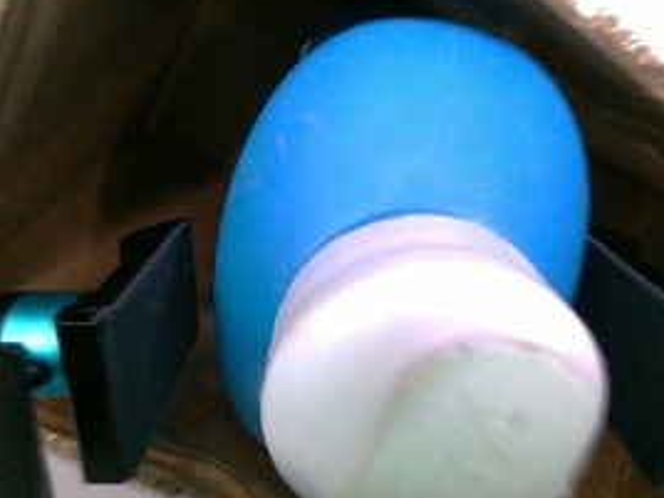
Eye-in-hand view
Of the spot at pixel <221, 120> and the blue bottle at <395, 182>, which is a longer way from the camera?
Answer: the spot at pixel <221, 120>
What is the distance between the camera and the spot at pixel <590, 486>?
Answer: 13.3 cm
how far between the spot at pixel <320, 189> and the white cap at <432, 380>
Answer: 3.0 cm
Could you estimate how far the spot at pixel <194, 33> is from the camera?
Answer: 21.5 cm
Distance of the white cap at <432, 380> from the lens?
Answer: 5.4 cm
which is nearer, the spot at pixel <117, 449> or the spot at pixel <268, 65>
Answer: the spot at pixel <117, 449>
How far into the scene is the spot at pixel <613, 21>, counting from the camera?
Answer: 6.4 cm
